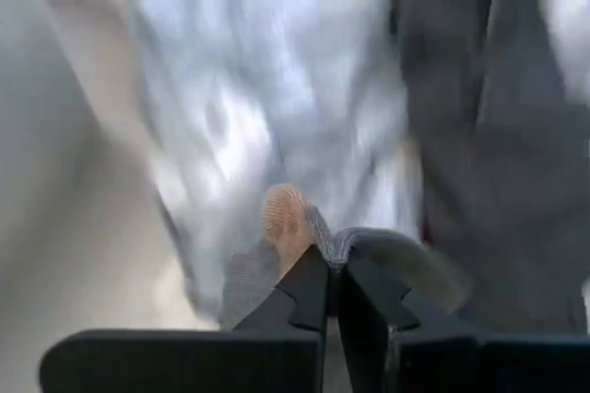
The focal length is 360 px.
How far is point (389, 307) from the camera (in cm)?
6.6
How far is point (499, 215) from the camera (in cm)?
21.9
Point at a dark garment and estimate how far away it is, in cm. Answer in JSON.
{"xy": [518, 225], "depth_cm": 21.9}
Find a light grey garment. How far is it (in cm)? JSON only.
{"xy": [292, 112], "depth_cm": 21.7}
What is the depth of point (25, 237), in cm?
31.6
